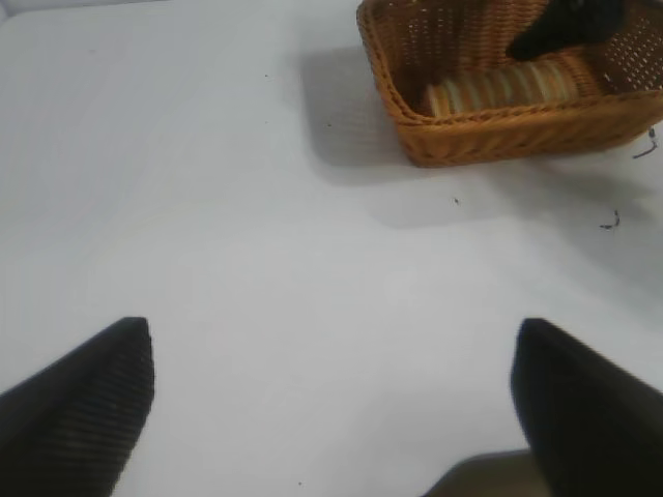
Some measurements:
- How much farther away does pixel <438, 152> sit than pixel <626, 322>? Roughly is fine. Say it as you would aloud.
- Five centimetres.
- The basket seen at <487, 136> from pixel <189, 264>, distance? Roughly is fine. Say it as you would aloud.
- Twenty-four centimetres.
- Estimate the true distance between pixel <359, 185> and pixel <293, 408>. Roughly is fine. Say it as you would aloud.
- Nineteen centimetres.
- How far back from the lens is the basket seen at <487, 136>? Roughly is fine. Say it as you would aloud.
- Thirty-nine centimetres.
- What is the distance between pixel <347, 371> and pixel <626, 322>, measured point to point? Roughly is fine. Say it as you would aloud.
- Nineteen centimetres.
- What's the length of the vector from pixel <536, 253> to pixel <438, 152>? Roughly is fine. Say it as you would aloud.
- Ten centimetres.
